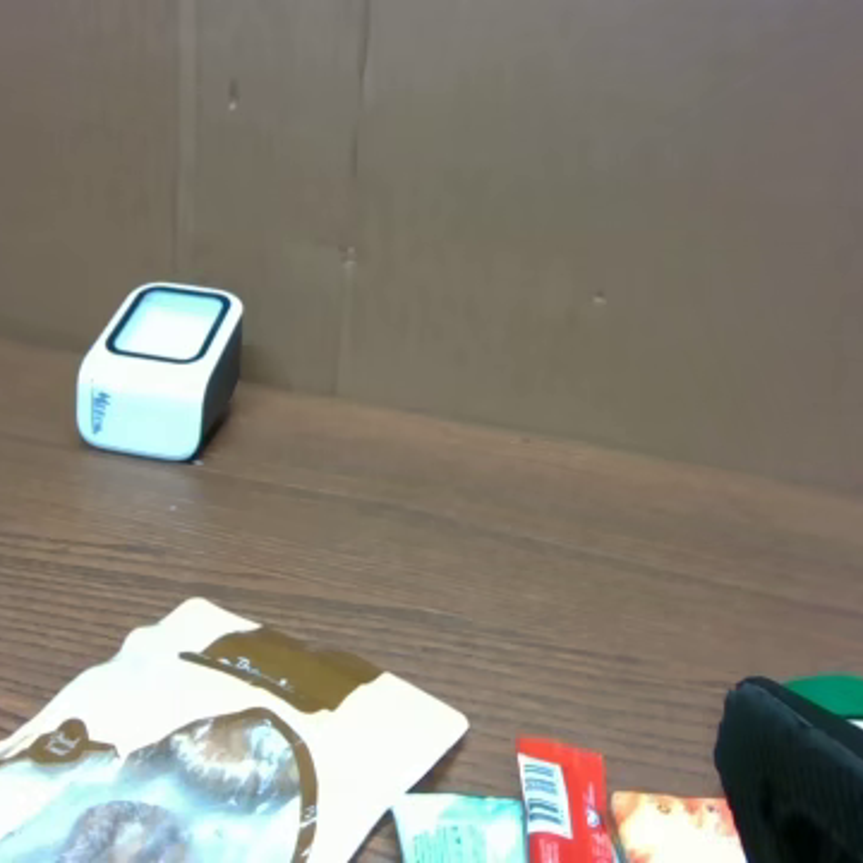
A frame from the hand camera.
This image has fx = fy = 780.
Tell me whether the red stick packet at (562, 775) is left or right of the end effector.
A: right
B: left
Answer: A
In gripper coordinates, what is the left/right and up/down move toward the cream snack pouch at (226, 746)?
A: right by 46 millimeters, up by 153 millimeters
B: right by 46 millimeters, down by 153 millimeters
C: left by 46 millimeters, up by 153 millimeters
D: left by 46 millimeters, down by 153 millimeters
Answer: D
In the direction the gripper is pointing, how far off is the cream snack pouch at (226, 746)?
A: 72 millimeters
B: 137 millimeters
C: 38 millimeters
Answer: B
